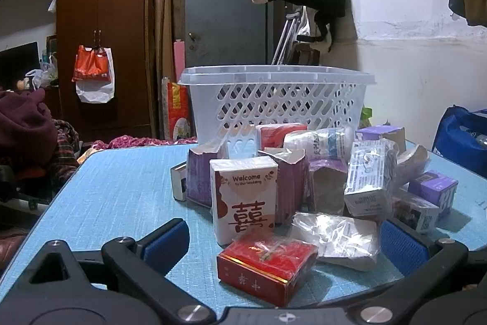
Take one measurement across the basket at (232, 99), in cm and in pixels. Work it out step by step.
Real span ≈ 24.6 cm
Opposite edges: (193, 112), (361, 108)
Span in pixels = √((361 - 193)² + (112 - 108)²) = 168 px
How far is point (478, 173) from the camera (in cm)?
64.9
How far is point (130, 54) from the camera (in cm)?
213.6
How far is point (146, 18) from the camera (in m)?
2.11
